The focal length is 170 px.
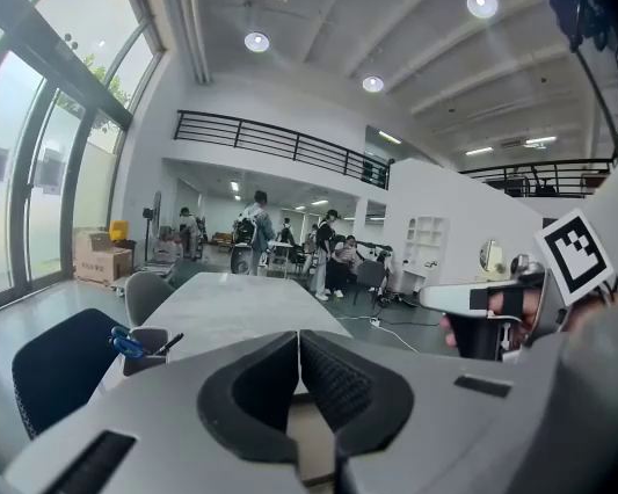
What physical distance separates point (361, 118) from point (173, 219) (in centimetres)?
644.8

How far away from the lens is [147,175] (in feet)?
8.432

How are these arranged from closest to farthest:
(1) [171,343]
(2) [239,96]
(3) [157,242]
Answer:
(1) [171,343]
(3) [157,242]
(2) [239,96]

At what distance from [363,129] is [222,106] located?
4.067 meters

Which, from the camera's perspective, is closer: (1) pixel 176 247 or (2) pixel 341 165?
(1) pixel 176 247

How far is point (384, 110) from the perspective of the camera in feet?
15.450

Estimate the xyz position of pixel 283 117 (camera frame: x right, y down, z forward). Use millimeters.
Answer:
(-618, -3381, 3893)

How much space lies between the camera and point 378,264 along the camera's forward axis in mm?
2566

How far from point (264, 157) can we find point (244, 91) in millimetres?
2090

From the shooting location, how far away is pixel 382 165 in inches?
193.18

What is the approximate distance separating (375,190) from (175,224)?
6.076 m

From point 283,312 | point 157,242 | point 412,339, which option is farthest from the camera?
point 157,242

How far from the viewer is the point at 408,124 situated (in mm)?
5074

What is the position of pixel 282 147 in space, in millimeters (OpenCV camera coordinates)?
(-648, -2520, 4027)

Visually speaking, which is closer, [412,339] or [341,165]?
[412,339]

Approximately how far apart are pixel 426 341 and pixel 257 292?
2185mm

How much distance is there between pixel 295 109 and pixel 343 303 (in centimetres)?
485.5

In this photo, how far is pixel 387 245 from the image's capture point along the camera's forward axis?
4635mm

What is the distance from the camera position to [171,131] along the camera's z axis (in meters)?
2.959

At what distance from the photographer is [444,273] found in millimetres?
3214

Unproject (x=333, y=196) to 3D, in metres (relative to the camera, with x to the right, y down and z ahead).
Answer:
(0.779, -1.587, 5.378)

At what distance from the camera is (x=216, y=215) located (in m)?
6.456

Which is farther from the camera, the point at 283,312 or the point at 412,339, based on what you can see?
the point at 412,339
